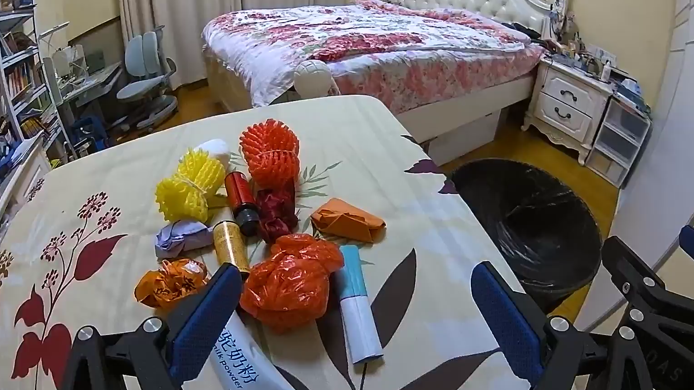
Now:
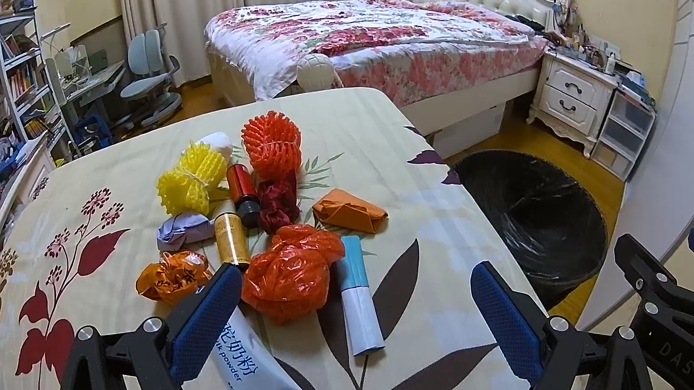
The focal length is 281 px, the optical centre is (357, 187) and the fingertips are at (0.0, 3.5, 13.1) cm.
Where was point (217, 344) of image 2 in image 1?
[217, 350]
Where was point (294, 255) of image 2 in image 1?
[294, 265]
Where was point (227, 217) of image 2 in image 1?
[226, 226]
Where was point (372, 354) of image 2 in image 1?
[371, 362]
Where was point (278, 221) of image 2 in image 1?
[277, 230]
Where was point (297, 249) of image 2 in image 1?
[297, 259]
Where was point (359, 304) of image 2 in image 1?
[358, 313]
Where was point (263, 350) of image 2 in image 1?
[263, 359]
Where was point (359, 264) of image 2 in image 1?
[357, 274]
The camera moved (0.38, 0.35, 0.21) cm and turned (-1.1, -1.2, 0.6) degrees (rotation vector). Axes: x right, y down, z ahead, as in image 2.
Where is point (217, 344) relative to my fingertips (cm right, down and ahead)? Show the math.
Same point in image 1: (217, 350)
Lens distortion: noticeable, but triangulation still works here
Corrected for the turn = (217, 350) rotated by (1.1, 1.2, -0.6) degrees = (227, 343)
Parallax in x = 227 - 217 = 10 px
Pixels from centre = 227 - 357 = -130 px
Depth = (focal length * move right - pixels from centre * move ahead) / parallax = (281 * 0.38 - (-130) * 0.21) / 10 = (106.78 - (-27.3)) / 10 = 134.08 / 10 = 13.4 cm
Right of the camera ~ -8.4 cm
Down from the camera ~ 9.4 cm
Offset = (right, down, depth) - fingertips = (-8.4, 9.4, 13.4) - (0.0, 3.5, 13.1) = (-8.4, 5.9, 0.3) cm
Is that point where the fingertips would close? no
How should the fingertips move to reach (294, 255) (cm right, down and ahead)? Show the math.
Same point in image 1: (294, 265)
Lens distortion: small
Corrected for the turn = (294, 265) rotated by (1.1, 1.2, -0.6) degrees = (301, 260)
Parallax in x = 301 - 294 = 7 px, too small to triangulate
Depth by eye ~ 16.1 cm
Right of the camera ~ -3.8 cm
Down from the camera ~ 4.0 cm
Offset = (right, down, depth) - fingertips = (-3.8, 4.0, 16.1) - (0.0, 3.5, 13.1) = (-3.8, 0.5, 3.0) cm
Is that point where the fingertips would close? no
